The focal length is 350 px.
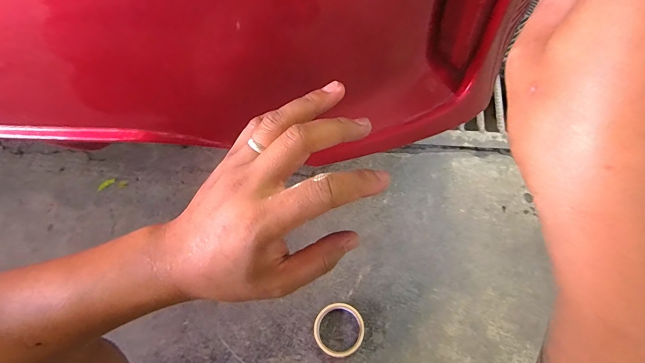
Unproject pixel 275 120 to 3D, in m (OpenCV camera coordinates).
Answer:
(-0.030, -0.039, 0.228)

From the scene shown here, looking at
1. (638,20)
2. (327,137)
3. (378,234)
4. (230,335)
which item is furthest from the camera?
(378,234)

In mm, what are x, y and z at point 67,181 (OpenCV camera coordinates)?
(-649, 1, 910)

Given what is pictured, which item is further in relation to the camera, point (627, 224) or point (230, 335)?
point (230, 335)

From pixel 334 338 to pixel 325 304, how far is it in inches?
2.47

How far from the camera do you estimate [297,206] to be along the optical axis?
0.20 metres

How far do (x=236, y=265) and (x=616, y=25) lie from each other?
0.21 m

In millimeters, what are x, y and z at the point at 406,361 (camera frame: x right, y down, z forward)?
(149, 319, 617)

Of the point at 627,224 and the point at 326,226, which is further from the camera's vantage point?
the point at 326,226

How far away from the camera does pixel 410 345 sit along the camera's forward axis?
2.098 feet

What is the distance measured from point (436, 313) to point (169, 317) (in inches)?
20.71

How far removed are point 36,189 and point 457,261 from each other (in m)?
1.03

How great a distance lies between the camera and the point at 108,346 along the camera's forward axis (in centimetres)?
38.2

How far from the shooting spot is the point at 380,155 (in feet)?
2.89

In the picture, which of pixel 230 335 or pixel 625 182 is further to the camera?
pixel 230 335

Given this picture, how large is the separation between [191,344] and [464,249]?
56.4cm

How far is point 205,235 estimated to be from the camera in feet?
0.74

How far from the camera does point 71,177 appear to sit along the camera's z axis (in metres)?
0.92

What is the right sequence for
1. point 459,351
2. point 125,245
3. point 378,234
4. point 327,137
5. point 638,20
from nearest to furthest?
point 638,20 < point 327,137 < point 125,245 < point 459,351 < point 378,234

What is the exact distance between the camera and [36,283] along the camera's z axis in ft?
0.80

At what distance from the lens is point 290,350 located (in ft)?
2.13

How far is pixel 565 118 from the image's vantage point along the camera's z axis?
0.436 ft
